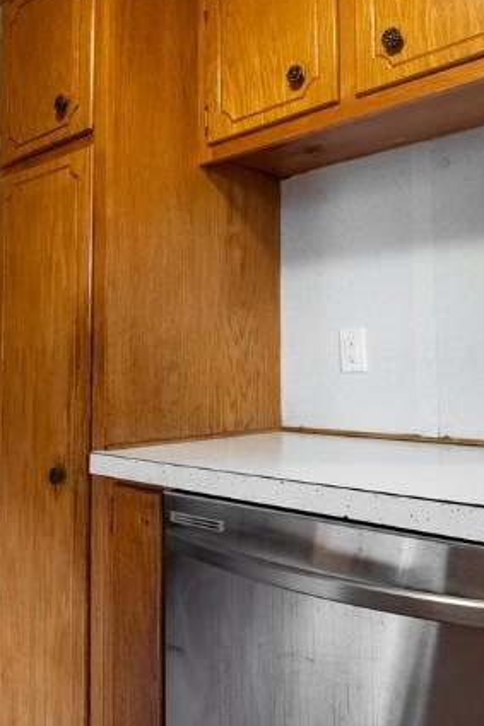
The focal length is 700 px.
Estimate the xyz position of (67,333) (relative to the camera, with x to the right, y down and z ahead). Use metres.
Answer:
(-0.42, -0.07, 1.68)

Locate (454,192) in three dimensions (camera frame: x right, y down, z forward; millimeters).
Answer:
(502, -408, 1653)

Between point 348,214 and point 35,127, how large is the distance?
2.83ft

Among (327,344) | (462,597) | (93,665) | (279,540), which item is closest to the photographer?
(462,597)

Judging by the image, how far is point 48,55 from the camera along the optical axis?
175cm

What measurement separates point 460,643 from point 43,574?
1101 millimetres

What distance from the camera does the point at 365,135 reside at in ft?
5.38

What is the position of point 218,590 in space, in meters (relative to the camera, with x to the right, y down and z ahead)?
(-0.04, 0.40, 1.29)

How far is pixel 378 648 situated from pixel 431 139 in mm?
1169

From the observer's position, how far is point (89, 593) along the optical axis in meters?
1.63

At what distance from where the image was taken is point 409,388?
5.71 ft

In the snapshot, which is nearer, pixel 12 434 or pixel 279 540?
pixel 279 540

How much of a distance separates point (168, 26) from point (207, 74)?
0.16m

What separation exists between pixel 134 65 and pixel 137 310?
60cm

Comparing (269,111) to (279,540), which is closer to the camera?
(279,540)

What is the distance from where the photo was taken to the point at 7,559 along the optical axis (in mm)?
1874

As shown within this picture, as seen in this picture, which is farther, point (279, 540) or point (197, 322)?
point (197, 322)

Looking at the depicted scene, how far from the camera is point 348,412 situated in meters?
1.87

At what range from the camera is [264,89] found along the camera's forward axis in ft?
5.33

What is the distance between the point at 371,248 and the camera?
1.81 m

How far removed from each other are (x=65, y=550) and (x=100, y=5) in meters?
1.30

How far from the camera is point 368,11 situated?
142 centimetres

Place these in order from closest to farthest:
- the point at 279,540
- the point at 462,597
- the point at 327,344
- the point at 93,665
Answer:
the point at 462,597, the point at 279,540, the point at 93,665, the point at 327,344
